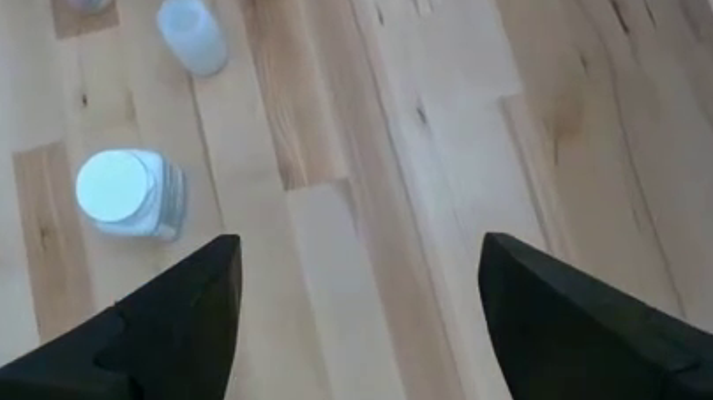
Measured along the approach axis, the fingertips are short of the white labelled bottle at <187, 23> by 253 mm.
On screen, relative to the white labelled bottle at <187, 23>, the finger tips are lower.
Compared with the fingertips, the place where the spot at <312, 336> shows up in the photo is lower.
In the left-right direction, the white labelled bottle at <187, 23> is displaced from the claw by 84 mm left.
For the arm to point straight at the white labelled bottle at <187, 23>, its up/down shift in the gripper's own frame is 13 mm up.
